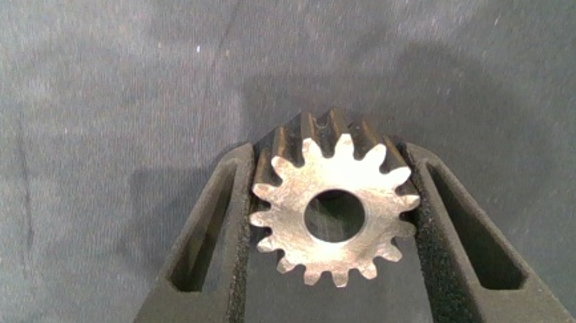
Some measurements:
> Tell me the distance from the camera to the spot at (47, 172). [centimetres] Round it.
Estimated at 13 cm.
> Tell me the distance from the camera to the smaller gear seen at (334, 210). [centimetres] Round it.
Estimated at 12 cm.
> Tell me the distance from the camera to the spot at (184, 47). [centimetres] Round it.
Estimated at 11 cm.
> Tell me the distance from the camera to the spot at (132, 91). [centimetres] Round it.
Estimated at 12 cm.
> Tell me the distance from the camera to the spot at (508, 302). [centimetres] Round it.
Estimated at 7 cm.
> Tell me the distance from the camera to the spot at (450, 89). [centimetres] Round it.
Estimated at 12 cm.
